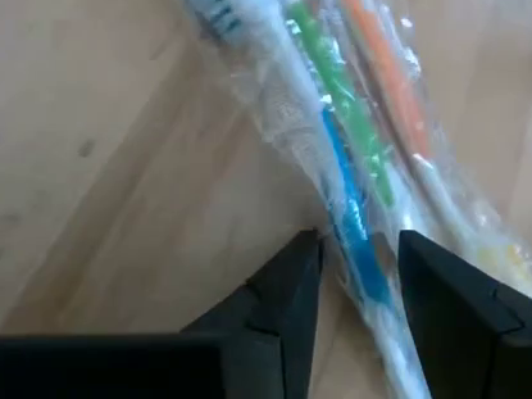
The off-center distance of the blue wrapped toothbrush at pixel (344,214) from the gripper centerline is 0.003 m left.
